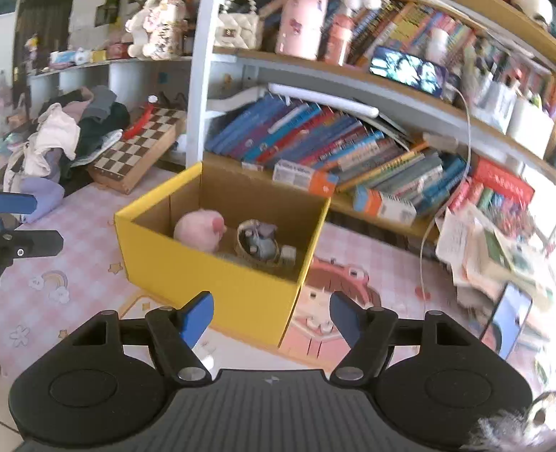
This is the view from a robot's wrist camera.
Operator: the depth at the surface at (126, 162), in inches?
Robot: ~20.8in
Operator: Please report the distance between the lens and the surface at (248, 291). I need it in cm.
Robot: ~26.5cm
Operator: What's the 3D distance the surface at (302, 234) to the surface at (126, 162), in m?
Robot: ~0.423m
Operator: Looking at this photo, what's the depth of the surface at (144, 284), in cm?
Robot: ~33.0cm
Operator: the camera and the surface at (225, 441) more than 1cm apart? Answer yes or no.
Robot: Yes
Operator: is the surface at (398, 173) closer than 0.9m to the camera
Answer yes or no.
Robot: Yes
